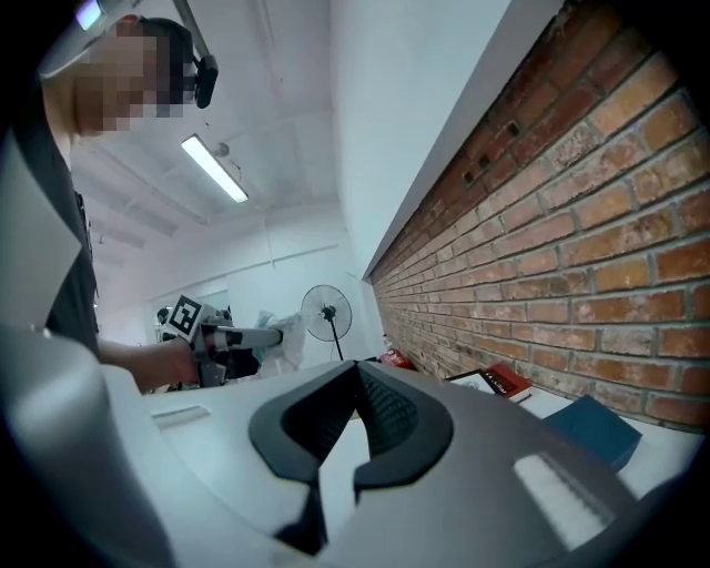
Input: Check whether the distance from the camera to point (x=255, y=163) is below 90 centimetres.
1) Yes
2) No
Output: 2) No
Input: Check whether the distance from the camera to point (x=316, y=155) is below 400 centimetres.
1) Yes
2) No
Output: 1) Yes
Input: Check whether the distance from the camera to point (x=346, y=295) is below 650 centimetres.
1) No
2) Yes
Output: 2) Yes
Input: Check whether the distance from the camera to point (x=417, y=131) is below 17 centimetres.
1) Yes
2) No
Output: 2) No
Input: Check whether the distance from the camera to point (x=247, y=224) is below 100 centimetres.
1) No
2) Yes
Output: 1) No
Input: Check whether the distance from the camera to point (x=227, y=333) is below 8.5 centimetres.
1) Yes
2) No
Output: 2) No
